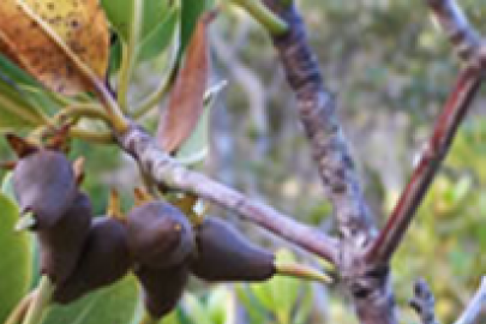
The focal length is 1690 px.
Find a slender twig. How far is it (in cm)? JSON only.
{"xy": [222, 193], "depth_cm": 46.7}
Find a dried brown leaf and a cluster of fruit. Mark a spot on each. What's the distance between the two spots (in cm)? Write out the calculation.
Dried brown leaf: pixel (187, 90), depth ≈ 53.8 cm
Cluster of fruit: pixel (125, 239), depth ≈ 49.0 cm
Difference across the image ≈ 5.1 cm
Depth difference = 53.8 - 49.0 = 4.8 cm
Total distance = sqrt(difference across the image^2 + depth difference^2) = sqrt(5.1^2 + 4.8^2) = 7.0 cm
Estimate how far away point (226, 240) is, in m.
0.500
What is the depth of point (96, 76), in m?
0.529
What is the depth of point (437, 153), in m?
0.412
